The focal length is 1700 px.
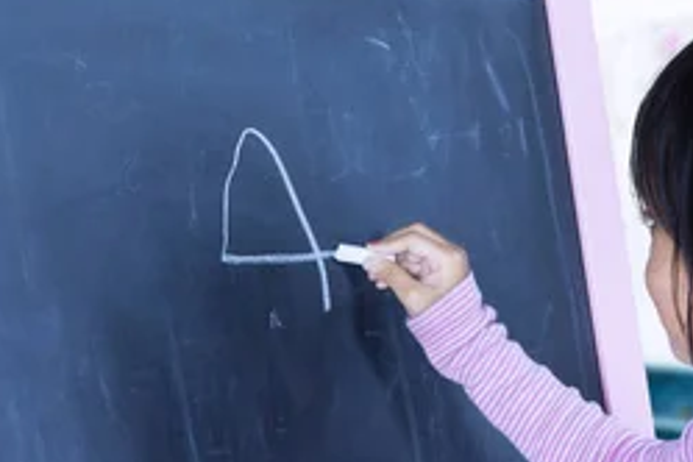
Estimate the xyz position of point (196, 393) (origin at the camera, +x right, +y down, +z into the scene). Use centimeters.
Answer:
(-11, 12, 129)

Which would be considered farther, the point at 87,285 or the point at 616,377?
the point at 616,377

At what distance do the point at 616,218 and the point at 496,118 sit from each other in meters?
0.17

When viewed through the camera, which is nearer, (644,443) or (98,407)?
(98,407)

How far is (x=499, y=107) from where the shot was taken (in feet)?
5.06

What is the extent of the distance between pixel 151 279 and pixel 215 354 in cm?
8

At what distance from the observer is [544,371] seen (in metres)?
1.47

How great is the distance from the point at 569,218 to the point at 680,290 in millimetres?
318

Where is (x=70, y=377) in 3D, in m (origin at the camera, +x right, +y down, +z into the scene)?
(-0.20, 0.10, 1.23)

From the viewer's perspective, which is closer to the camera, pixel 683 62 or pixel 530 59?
pixel 683 62

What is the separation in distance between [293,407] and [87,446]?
0.63 feet

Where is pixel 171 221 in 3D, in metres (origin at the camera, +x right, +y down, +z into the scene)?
(-0.13, -0.01, 1.29)

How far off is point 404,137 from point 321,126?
10cm

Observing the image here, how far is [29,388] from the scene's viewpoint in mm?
1201

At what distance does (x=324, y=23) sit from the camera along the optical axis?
1.41 meters

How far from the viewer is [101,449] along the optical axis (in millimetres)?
1232

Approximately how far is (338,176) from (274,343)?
0.16m

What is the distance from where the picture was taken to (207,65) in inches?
52.5

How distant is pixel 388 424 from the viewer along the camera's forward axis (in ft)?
4.66

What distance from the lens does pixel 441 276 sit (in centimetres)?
141

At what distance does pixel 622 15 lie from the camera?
804 cm
